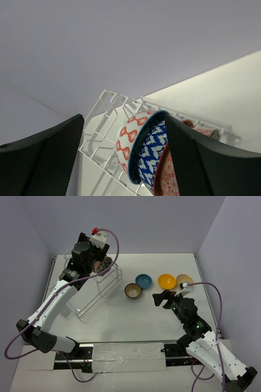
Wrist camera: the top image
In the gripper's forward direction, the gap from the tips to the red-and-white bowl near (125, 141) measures 0.3 in.
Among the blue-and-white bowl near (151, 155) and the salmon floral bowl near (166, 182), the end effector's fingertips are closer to the blue-and-white bowl.
